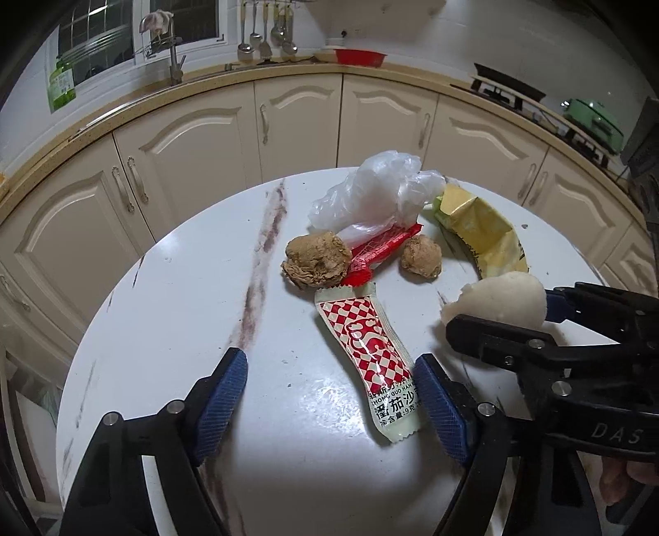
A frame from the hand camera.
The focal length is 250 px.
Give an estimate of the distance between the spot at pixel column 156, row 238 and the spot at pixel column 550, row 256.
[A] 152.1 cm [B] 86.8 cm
B
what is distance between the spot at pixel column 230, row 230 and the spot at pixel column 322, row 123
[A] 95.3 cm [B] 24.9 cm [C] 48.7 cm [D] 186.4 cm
A
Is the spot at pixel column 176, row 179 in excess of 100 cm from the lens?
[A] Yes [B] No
B
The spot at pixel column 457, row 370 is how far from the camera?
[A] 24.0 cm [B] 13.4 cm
B
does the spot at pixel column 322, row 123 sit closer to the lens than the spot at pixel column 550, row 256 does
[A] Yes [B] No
B
